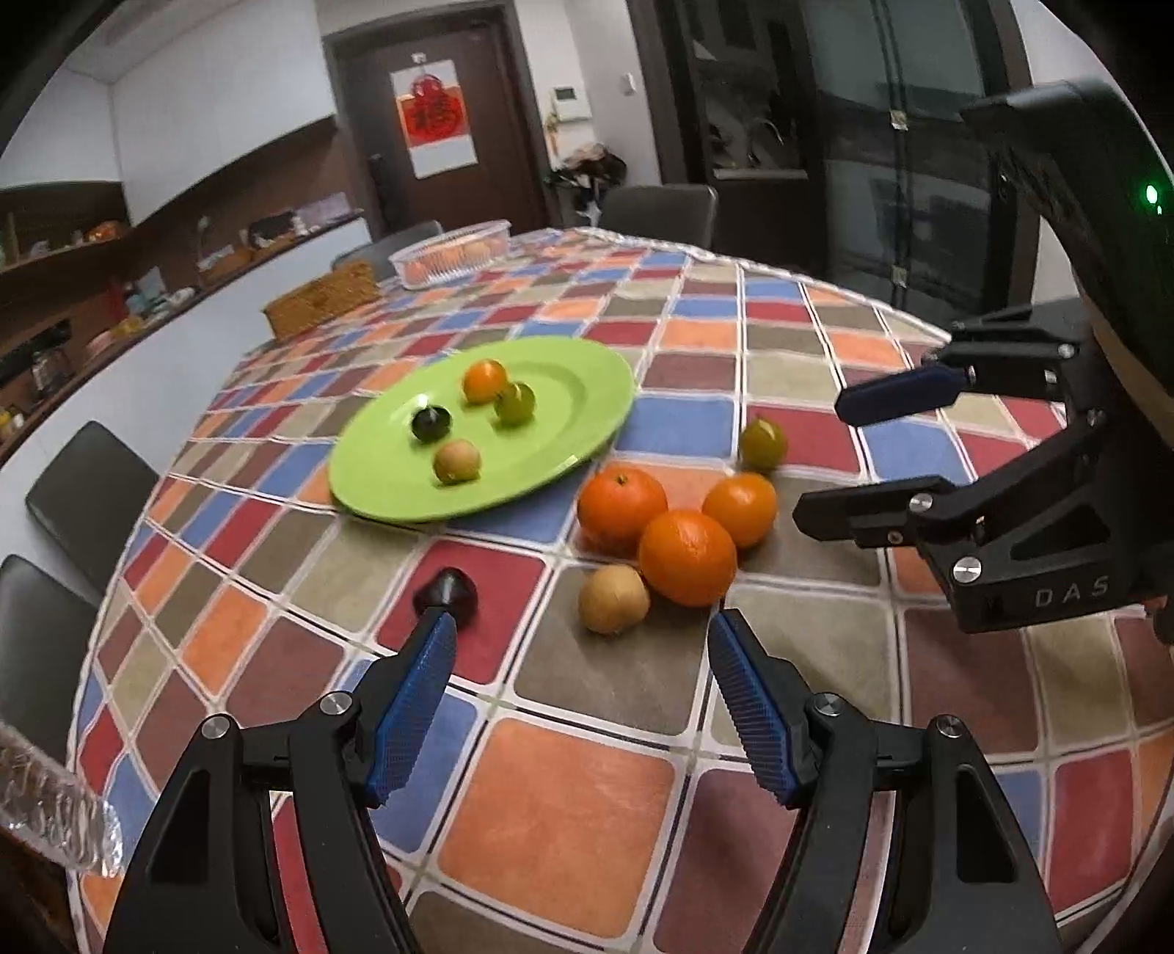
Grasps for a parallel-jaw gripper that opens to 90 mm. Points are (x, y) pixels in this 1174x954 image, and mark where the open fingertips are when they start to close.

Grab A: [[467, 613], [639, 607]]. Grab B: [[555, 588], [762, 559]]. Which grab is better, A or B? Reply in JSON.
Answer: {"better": "B", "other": "finger_hits_object"}

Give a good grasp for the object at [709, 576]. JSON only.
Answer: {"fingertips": [[556, 607], [753, 560]]}

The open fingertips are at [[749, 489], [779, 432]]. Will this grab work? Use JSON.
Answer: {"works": true}

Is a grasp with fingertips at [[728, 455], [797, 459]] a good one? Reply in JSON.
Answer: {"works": true}

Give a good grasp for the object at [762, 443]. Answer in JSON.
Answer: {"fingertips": [[721, 452], [804, 462]]}

